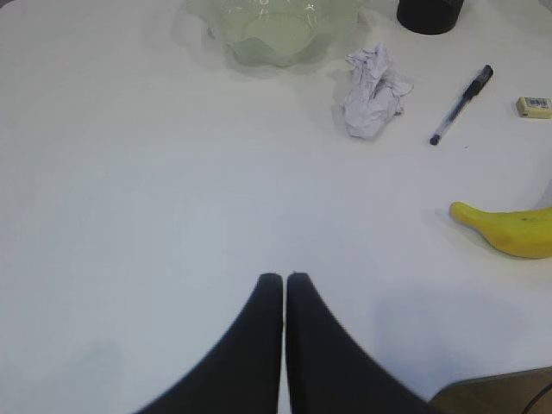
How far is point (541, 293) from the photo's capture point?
1.157ft

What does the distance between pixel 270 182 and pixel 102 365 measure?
214 mm

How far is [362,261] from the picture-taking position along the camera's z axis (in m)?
0.371

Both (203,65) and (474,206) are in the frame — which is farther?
(203,65)

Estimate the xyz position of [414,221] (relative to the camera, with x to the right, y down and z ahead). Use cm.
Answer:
(12.8, 2.7, 39.5)

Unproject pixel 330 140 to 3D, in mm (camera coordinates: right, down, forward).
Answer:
(59, -56, 455)

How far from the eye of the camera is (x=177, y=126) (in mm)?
471

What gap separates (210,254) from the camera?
0.378 m

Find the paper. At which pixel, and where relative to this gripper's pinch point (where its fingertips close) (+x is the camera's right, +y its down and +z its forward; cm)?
(373, 94), offset (10.2, -13.8, 33.9)

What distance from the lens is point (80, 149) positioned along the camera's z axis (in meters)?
0.454

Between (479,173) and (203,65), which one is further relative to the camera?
(203,65)

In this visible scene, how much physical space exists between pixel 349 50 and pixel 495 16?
215 millimetres

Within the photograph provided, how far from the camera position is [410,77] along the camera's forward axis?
0.512m

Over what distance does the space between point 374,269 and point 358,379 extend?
12.14 inches

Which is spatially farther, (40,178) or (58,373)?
(40,178)

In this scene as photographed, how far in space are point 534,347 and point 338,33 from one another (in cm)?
40.8

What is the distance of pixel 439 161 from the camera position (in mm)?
435

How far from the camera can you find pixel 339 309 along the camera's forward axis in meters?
0.347
